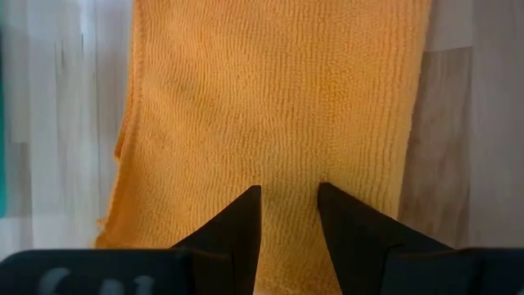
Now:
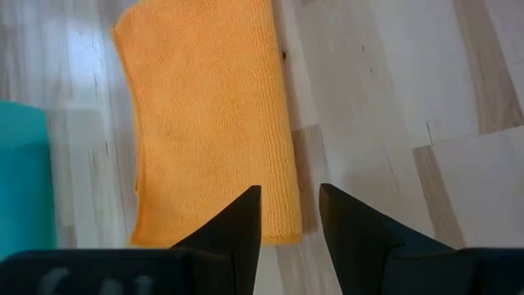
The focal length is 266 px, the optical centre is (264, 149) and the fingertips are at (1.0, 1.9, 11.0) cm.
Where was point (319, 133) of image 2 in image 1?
[468, 62]
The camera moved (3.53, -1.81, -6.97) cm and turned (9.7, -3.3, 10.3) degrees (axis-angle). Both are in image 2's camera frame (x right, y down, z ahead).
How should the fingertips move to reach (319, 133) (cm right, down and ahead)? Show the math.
In image 1: (468, 62)
Lens distortion: small
With the camera's turn undone = (468, 62) rotated by (-9.7, 3.3, -10.3) degrees = (467, 71)
Disparity in x = 467 − 319 = 148 px
Pixels from centre = 467 − 264 = 203 px
Depth = (focal length × move right − pixels from centre × move ahead) ÷ disparity = (266 × 3.53 − 203 × (-6.97)) ÷ 148 = (938.98 − (-1414.91)) ÷ 148 = 2353.89 ÷ 148 = 15.9 cm
Right of the camera = (x − centre x) × depth ÷ focal length = (319 − 264) × 15.9 ÷ 266 = 3.3 cm
Down from the camera = (y − centre y) × depth ÷ focal length = (133 − 149) × 15.9 ÷ 266 = -1.0 cm
Offset = (right, down, depth) − fingertips = (3.3, -1.0, 15.9) − (1.0, 1.9, 11.0) = (2.3, -2.9, 4.9) cm
Would closing now pinch that exact spot? no
